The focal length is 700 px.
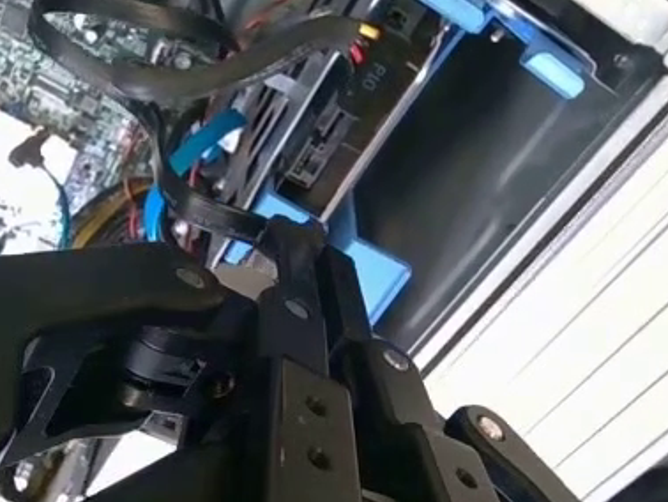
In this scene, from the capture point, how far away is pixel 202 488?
0.261ft

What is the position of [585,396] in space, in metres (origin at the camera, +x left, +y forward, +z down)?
(-0.157, 0.446, 0.092)

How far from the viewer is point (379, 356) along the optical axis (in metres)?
0.12

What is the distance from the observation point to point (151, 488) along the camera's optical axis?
76 millimetres

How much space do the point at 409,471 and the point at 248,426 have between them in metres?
0.02

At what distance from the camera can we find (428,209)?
0.26 m

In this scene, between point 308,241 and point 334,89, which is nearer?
point 308,241

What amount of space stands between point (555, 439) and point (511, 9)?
0.35 meters

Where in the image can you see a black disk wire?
[179, 193]

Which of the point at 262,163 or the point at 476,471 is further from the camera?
the point at 262,163

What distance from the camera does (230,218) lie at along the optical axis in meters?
0.16

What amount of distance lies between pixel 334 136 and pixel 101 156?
17.8 centimetres

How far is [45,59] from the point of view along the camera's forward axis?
31.1 centimetres

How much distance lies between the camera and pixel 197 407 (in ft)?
0.37

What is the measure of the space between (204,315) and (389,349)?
0.04 meters

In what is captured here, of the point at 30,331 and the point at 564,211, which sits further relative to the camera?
the point at 564,211

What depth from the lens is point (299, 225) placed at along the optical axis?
16.0 centimetres

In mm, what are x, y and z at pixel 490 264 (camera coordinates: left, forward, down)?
(-45, 207, 4)
